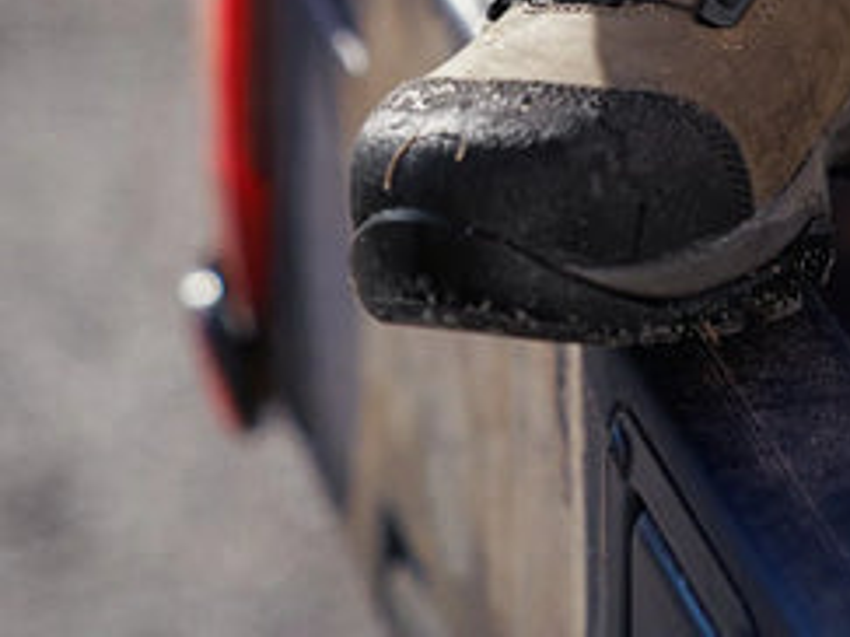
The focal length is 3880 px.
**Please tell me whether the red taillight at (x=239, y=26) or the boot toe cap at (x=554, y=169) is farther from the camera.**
red taillight

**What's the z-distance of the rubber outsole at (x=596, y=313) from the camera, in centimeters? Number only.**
99.0

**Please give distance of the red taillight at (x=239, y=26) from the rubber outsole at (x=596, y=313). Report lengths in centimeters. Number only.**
45.4

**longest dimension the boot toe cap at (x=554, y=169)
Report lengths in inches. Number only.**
4.0

